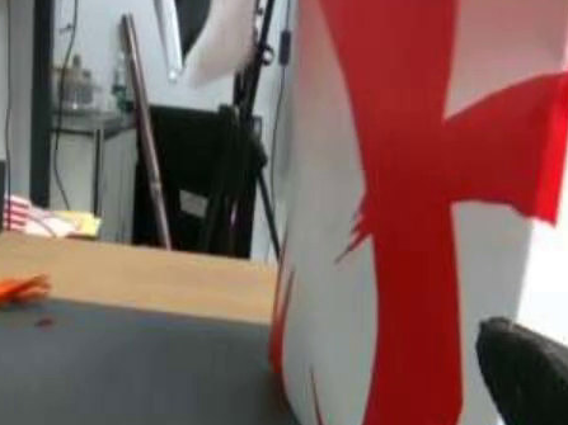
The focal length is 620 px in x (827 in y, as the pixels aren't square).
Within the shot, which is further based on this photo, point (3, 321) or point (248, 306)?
point (248, 306)

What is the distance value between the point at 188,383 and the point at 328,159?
0.621 ft

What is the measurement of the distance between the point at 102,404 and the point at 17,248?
1.261ft

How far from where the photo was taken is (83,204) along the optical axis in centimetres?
179.6

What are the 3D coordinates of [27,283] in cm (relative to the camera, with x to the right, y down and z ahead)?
(-22.1, 4.5, 50.2)

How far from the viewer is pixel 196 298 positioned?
62.2 centimetres

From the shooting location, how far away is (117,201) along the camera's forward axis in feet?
7.516

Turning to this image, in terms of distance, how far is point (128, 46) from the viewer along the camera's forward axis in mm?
2689

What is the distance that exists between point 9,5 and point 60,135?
2.054 ft

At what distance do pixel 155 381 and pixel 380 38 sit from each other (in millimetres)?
252

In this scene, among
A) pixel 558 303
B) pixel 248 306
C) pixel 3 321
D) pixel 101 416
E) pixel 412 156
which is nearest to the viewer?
pixel 558 303

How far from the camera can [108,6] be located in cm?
270.5

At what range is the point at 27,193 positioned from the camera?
4.584ft

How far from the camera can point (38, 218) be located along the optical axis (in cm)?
129.4

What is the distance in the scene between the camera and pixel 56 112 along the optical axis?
175.2 centimetres

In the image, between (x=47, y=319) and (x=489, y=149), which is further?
(x=47, y=319)

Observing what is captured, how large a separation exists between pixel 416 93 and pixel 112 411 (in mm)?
240

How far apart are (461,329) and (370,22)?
108 mm

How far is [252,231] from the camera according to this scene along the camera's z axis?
2.491 meters

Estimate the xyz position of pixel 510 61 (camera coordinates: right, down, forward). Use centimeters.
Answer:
(6.2, -3.1, 19.3)

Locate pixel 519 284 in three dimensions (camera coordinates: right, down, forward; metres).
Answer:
(0.063, 0.016, 0.182)

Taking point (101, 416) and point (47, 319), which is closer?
point (101, 416)

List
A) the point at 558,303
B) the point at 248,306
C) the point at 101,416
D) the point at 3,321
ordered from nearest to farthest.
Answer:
the point at 558,303 < the point at 101,416 < the point at 3,321 < the point at 248,306
